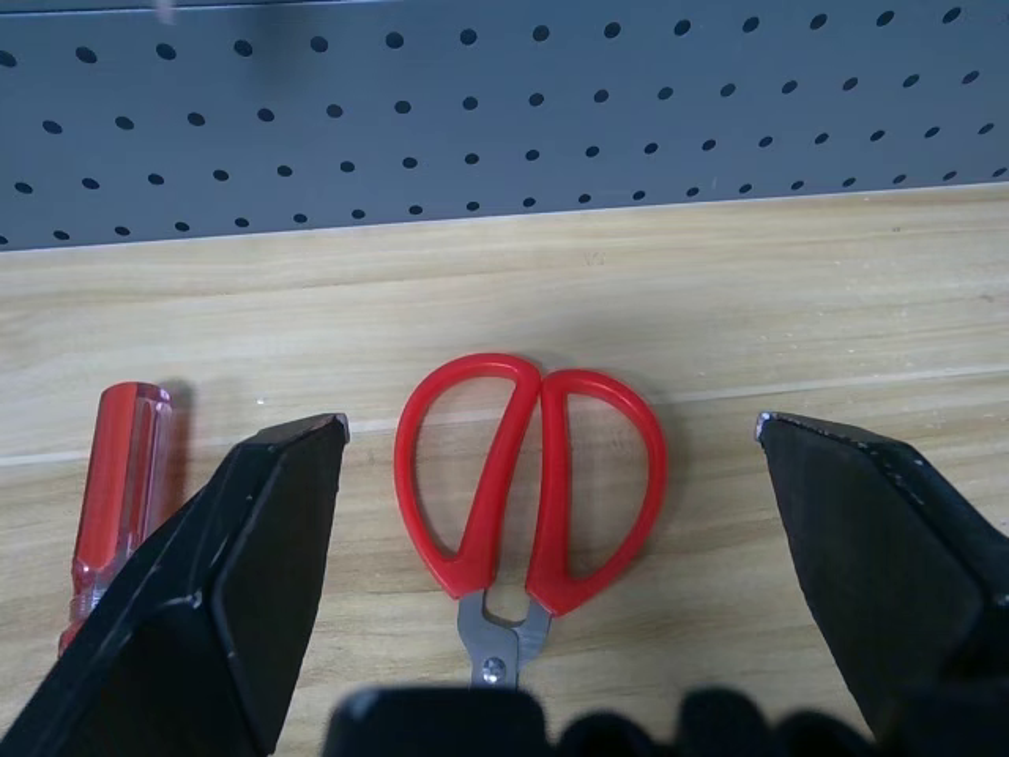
### Set the gripper width for the red-handled scissors: how wide is it, in mm? Number only.
86

### Camera distance of the red-handled scissors, in mm? Number only.
175

